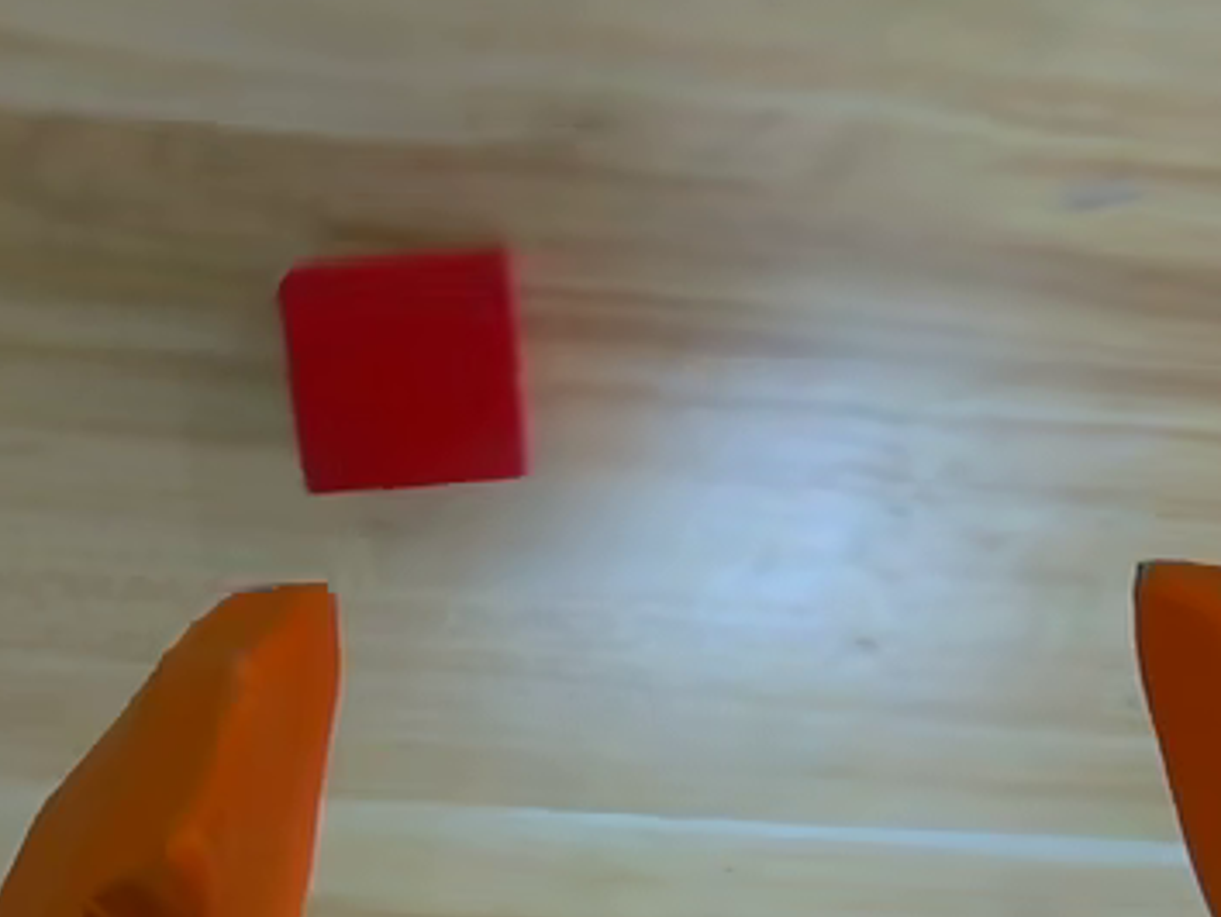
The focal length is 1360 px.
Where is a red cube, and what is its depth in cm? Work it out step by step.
Location: (401, 346)
Edges: (290, 381), (520, 361)
Apparent span = sqrt((520 - 290)^2 + (381 - 361)^2) = 231 px
Actual span: about 4.1 cm
Distance from the camera = focal length * actual span / apparent span = 1360 * 4.1 / 231 = 24.1 cm
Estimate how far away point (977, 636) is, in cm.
30.1
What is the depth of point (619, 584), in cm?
29.2
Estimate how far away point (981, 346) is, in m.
0.285
